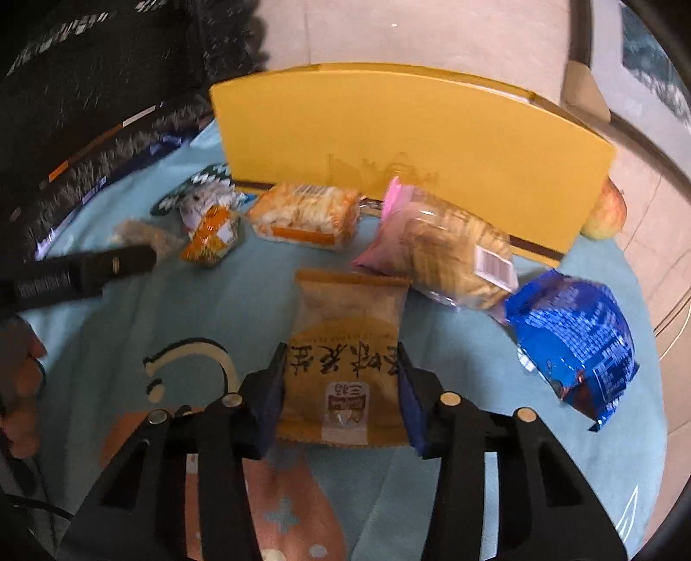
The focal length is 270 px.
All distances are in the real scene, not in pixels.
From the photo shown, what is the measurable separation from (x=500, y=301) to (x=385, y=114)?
0.434 feet

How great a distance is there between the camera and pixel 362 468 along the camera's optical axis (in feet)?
0.324

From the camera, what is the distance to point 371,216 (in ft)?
0.694

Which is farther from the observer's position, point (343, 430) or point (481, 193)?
point (481, 193)

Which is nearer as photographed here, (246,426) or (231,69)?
(246,426)

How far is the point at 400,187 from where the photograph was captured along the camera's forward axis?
165mm

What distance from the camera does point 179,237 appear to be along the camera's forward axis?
0.209 metres

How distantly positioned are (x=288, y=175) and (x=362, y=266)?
12.0 cm

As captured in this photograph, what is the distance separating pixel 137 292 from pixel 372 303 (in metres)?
0.188

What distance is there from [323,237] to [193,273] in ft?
0.345

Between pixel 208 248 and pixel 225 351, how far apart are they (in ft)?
0.258

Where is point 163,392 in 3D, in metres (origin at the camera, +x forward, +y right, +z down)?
(0.121, -0.106, 0.065)

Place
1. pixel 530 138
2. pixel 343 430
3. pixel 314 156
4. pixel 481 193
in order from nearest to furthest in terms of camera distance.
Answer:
1. pixel 343 430
2. pixel 530 138
3. pixel 481 193
4. pixel 314 156

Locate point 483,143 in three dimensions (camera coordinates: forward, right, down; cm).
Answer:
(13.2, 8.7, -8.7)

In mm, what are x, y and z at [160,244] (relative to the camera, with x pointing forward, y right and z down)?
(185, -154, -32)

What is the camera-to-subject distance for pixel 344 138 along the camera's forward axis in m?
0.168

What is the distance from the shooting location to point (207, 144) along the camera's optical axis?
0.387 meters

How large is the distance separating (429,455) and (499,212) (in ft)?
0.546

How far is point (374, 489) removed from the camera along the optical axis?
0.300ft

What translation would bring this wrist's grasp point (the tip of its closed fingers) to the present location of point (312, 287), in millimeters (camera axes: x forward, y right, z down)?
(1, -16, -34)

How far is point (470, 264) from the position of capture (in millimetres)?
131

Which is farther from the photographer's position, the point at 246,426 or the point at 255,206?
the point at 255,206

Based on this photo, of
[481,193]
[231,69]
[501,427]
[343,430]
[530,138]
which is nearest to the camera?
[501,427]

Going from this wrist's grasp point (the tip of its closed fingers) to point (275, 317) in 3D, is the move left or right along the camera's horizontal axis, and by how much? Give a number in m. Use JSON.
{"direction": "left", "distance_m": 0.042}

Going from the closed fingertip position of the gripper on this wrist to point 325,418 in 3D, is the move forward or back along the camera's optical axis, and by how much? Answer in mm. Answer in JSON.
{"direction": "back", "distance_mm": 33}

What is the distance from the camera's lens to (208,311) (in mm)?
159

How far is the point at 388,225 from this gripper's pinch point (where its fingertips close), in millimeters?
77
